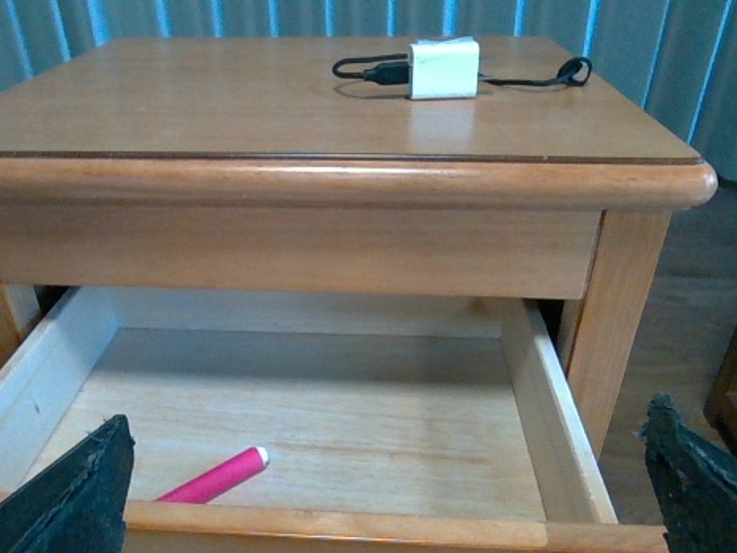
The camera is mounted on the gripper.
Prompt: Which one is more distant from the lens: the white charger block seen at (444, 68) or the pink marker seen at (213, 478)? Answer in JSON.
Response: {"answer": "white charger block"}

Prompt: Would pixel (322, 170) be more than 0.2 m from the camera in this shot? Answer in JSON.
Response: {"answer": true}

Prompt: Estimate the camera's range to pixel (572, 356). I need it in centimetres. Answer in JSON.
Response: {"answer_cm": 41.9}

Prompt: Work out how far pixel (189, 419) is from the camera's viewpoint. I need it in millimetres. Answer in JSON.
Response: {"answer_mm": 454}

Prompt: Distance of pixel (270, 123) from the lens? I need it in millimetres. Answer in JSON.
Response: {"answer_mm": 404}

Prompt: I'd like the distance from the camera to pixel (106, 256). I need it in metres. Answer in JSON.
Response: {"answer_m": 0.387}

